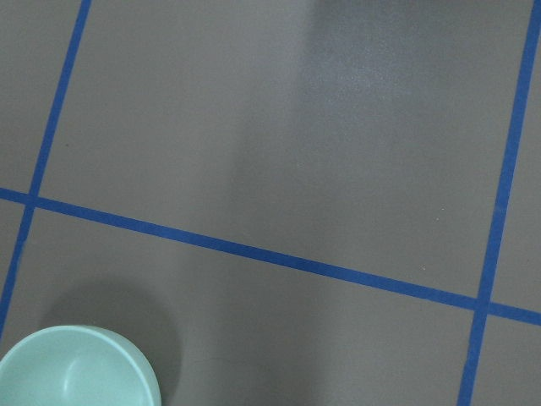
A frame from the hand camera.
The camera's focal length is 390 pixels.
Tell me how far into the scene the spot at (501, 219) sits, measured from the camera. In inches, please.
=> I'd estimate 12.5 inches.
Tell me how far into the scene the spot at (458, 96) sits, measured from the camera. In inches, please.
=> I'd estimate 13.0 inches.
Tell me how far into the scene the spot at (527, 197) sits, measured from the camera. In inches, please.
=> I'd estimate 12.5 inches.
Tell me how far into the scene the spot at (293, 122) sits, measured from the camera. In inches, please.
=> I'd estimate 13.6 inches.
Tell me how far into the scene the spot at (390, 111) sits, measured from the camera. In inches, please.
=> I'd estimate 13.2 inches.
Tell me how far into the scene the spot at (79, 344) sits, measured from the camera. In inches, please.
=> I'd estimate 12.6 inches.
